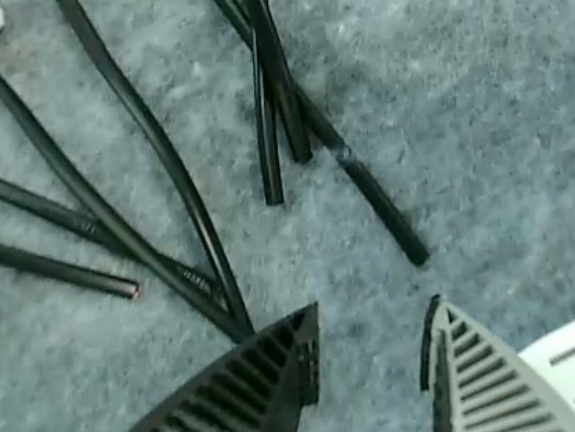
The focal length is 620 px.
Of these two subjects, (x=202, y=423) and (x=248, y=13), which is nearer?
(x=202, y=423)

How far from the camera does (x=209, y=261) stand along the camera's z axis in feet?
0.545

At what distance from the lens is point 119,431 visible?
0.579ft

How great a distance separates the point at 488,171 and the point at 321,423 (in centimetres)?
7.9

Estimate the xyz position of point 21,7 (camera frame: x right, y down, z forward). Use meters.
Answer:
(-0.076, -0.060, 0.192)

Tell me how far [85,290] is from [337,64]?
0.309ft

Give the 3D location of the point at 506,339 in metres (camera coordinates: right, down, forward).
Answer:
(0.056, 0.032, 0.154)

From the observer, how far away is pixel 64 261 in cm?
18.3

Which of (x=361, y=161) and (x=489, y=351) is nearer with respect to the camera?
(x=489, y=351)

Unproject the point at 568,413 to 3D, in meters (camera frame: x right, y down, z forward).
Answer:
(0.042, 0.030, 0.089)

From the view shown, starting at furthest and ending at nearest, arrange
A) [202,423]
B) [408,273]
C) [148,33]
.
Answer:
[148,33]
[408,273]
[202,423]

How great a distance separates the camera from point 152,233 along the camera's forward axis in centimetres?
17.7

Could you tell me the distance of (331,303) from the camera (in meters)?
0.165

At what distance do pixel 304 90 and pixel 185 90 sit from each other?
3.3 cm

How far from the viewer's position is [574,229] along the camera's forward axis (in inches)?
5.98

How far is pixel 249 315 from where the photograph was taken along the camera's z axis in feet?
0.557

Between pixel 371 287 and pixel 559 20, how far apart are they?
84 millimetres

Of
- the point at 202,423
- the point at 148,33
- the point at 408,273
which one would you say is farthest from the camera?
the point at 148,33

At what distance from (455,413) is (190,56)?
0.125 m

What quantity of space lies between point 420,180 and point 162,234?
0.238ft

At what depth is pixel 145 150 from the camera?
0.589 ft

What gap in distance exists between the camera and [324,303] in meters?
0.166
